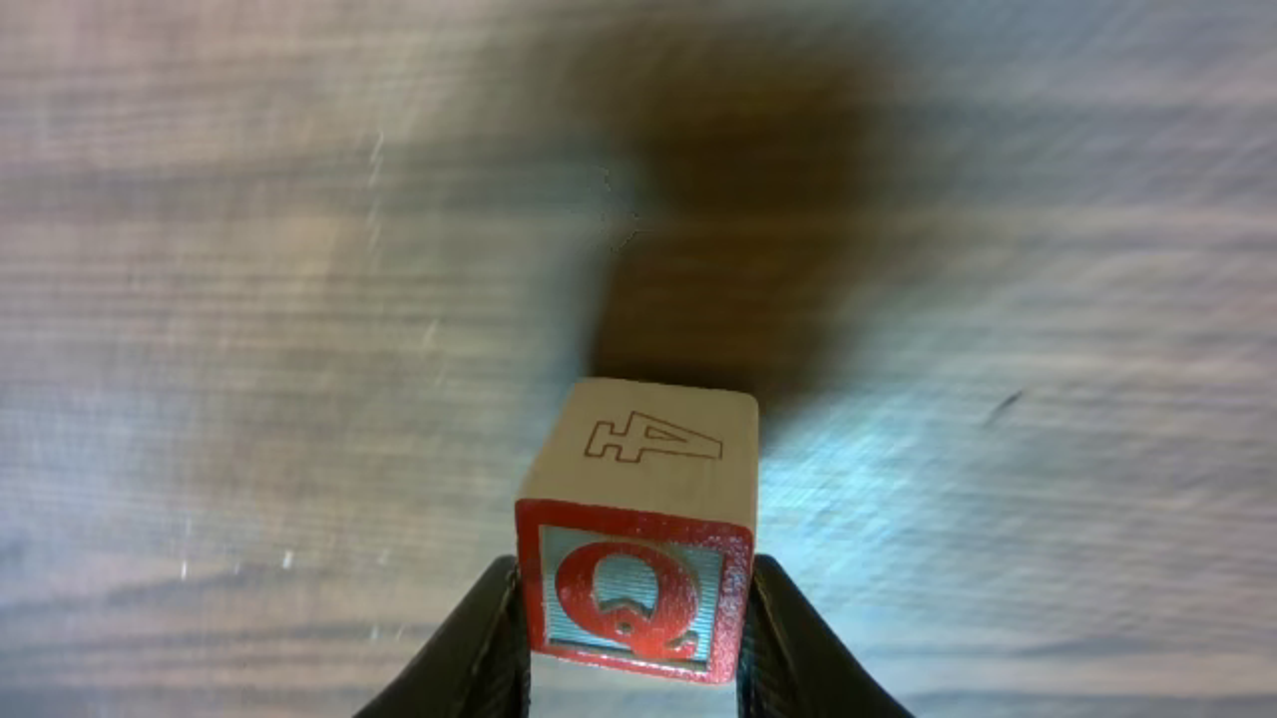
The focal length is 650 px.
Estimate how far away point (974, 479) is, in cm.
10.6
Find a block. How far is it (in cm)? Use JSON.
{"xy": [635, 507], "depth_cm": 8.3}
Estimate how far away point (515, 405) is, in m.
0.118
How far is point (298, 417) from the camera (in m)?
0.130
